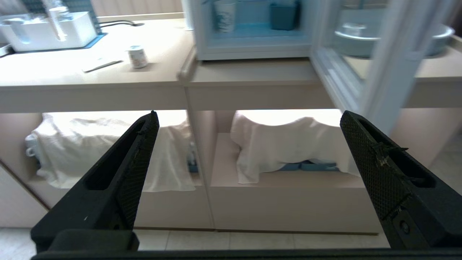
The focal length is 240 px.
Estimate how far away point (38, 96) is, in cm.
71.3
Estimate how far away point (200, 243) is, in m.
1.194
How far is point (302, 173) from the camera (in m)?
0.996
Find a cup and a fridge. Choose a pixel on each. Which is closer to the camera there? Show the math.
Cup: pixel (138, 56), depth ≈ 71.8 cm
Fridge: pixel (252, 29), depth ≈ 79.9 cm
Depths: 71.8 < 79.9
Closer: cup
